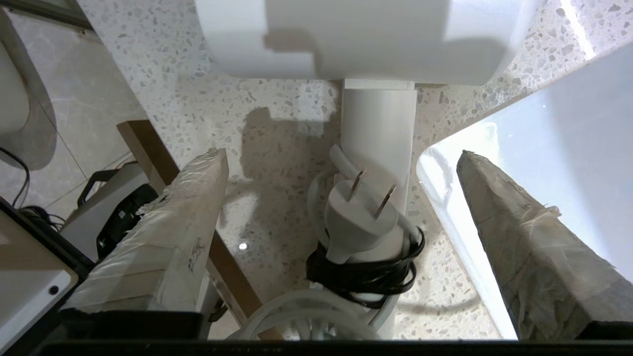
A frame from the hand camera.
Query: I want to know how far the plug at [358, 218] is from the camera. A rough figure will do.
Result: 14 cm
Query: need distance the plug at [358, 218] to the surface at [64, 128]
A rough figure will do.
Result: 132 cm
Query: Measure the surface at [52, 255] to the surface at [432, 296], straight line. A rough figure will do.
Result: 46 cm
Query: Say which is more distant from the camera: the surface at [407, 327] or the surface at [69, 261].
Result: the surface at [69, 261]
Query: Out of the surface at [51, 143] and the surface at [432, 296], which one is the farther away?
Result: the surface at [51, 143]
